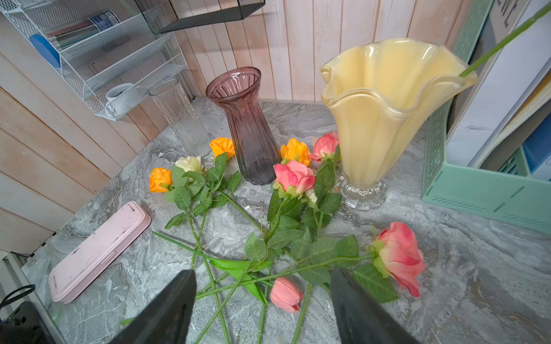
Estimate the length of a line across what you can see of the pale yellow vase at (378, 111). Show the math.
Real size: about 14.2 cm
Endpoints: (321, 67), (412, 138)
Size in pixels = sqrt((412 - 321)^2 + (138 - 67)^2) = 115 px
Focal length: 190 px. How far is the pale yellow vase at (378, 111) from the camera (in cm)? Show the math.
Depth = focal length * real size / size in pixels = 190 * 14.2 / 115 = 23.5 cm
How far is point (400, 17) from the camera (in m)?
0.42
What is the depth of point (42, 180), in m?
0.52
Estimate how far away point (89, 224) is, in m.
0.52
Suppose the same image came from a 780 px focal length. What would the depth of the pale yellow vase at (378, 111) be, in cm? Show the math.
Depth = focal length * real size / size in pixels = 780 * 14.2 / 115 = 96.3 cm
